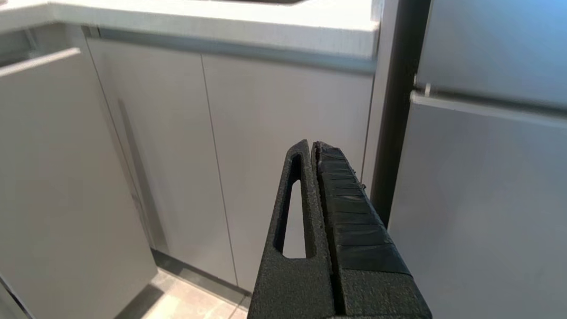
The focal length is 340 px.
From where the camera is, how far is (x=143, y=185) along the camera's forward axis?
0.87 metres

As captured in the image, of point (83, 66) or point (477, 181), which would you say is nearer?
point (477, 181)

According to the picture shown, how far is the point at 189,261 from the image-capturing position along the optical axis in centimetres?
95.9

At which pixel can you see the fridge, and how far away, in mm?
(517, 185), 358 mm

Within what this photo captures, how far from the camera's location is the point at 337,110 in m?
0.52

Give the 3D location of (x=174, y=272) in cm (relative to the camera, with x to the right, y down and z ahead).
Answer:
(-33.6, 34.8, 103.5)

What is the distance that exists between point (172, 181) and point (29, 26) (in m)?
0.41

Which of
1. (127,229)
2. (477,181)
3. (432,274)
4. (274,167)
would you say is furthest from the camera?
(127,229)

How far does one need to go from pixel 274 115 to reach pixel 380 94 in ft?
0.59

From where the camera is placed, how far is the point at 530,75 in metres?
0.31

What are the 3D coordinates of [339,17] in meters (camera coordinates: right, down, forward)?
(0.081, -0.206, 0.496)

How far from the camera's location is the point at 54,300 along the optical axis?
69.4 cm

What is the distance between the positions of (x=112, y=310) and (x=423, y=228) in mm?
779

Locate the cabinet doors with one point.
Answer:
[282, 147]

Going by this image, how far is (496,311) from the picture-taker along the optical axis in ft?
1.47

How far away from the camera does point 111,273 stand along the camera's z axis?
806 millimetres

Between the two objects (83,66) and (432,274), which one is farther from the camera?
(83,66)

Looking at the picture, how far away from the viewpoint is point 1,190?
564mm

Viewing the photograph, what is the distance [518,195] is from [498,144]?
66 millimetres
